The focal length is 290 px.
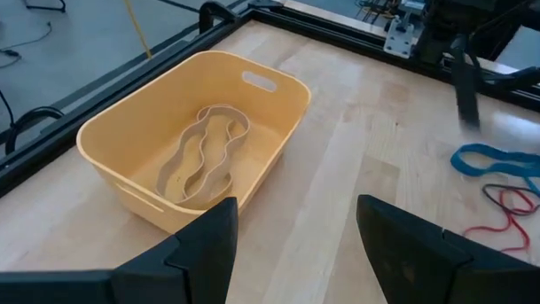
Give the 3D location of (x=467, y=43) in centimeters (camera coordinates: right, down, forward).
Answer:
(35.6, -19.5, 51.4)

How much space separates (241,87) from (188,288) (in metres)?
0.315

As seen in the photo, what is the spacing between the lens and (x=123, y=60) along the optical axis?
1.916 metres

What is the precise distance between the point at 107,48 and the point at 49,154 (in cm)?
206.5

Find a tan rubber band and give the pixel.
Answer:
(205,156)

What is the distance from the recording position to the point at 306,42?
0.570 meters

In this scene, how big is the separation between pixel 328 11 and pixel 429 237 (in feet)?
2.278

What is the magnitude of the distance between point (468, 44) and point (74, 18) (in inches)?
104.73

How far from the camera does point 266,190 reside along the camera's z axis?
1.007ft

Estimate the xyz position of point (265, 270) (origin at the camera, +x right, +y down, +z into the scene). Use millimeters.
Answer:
(-4, 103, 247)

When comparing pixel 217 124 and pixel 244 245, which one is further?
pixel 217 124

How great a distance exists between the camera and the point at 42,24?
81.92 inches

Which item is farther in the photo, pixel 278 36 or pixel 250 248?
pixel 278 36

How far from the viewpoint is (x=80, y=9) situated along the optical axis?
232.0 centimetres

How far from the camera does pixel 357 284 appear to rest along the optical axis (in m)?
0.250

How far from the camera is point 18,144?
117.1 centimetres

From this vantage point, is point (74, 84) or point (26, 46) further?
point (26, 46)

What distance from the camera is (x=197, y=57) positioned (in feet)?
1.077
